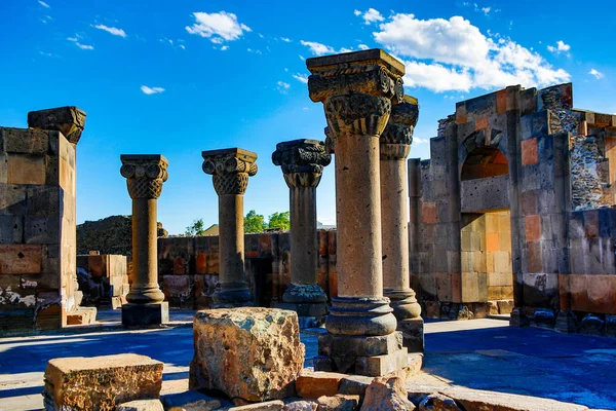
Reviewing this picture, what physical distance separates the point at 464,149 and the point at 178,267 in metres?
9.54

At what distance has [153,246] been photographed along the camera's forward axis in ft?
42.3

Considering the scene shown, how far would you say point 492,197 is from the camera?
1362 centimetres

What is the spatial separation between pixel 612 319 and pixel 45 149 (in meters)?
10.6

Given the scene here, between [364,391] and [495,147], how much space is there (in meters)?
9.48

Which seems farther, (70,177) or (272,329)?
(70,177)

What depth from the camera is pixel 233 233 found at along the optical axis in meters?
12.7

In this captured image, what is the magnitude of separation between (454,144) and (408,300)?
7.58 metres

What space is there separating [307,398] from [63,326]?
7421 millimetres

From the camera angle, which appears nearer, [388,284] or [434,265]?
[388,284]

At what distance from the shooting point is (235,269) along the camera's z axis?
41.7 feet

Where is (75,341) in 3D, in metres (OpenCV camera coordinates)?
(-3.78, 2.21, 9.67)

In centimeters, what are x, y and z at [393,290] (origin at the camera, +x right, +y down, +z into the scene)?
(113, 112, 785)

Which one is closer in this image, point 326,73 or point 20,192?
point 326,73

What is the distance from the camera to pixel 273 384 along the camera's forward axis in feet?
17.1

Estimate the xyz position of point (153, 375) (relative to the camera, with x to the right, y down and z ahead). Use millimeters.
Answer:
(-1288, 1417, 4965)

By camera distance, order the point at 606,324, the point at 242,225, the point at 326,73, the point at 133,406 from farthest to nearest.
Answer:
1. the point at 242,225
2. the point at 606,324
3. the point at 326,73
4. the point at 133,406

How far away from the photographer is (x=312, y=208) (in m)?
11.9

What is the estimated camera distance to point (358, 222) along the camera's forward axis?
6465 millimetres

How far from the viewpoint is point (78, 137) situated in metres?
12.5

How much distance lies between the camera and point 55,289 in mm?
10828

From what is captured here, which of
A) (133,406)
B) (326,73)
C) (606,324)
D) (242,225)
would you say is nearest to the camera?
(133,406)

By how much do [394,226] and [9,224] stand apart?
22.9ft
